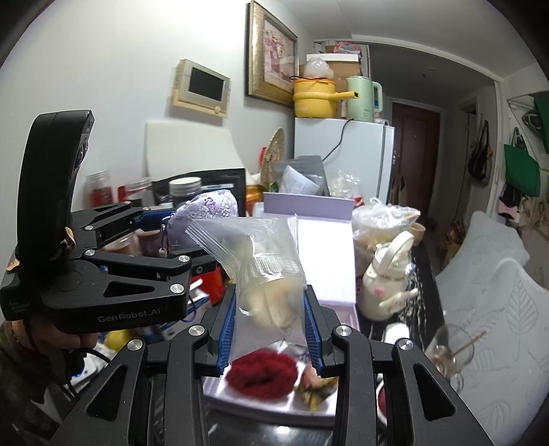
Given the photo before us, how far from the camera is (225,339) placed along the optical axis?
7.4 centimetres

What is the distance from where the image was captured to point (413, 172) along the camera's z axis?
295.1 cm

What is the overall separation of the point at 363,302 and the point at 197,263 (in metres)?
0.38

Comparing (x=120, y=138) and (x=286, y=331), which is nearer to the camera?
(x=286, y=331)

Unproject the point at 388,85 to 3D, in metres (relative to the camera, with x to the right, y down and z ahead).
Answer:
(1.773, -2.226, 2.219)

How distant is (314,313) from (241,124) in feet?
2.67

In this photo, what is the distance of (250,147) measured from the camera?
2.709ft

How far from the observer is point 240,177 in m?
0.46

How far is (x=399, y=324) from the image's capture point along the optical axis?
338 mm

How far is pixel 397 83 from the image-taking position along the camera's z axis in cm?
202.1

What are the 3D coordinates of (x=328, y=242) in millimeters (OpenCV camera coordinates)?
(130, 19, 464)

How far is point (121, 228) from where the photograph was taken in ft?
0.47

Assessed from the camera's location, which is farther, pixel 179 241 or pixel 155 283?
pixel 179 241

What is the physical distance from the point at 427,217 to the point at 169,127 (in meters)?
3.90

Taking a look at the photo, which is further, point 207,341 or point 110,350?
point 110,350

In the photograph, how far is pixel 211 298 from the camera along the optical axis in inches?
16.83

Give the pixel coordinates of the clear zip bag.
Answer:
(264, 268)

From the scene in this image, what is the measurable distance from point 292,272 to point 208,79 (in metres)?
0.67
